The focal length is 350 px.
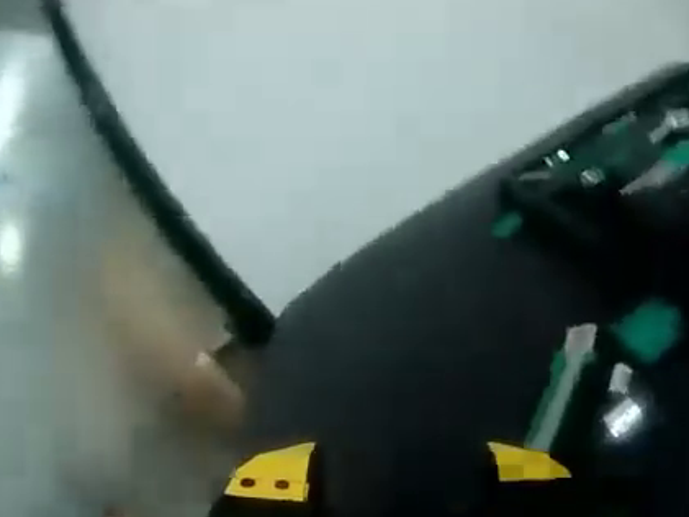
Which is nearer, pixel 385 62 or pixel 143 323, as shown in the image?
pixel 143 323

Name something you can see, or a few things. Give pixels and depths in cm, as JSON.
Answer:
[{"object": "open toolbox", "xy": [640, 164], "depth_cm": 22.1}, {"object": "dark table", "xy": [409, 346], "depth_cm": 30.2}]

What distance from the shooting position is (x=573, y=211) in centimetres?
24.2

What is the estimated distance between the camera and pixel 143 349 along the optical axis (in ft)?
1.50

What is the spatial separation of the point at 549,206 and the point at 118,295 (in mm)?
589

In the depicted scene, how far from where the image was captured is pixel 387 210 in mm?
670

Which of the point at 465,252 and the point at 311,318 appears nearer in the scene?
the point at 465,252

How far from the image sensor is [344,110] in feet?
2.00

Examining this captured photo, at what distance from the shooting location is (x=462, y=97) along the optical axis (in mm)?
588

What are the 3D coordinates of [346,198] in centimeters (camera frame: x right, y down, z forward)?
(0.2, -11.6, 66.6)

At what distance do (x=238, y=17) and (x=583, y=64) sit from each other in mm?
723

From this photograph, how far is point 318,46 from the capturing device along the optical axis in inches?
22.52

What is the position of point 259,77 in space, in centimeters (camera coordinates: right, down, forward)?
(-17.5, -35.0, 59.4)

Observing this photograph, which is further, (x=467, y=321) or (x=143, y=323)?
(x=143, y=323)

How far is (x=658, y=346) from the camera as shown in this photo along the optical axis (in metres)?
0.12

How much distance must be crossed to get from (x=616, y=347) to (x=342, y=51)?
636 mm

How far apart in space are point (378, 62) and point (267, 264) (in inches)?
17.93

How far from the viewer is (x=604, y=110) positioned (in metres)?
0.46
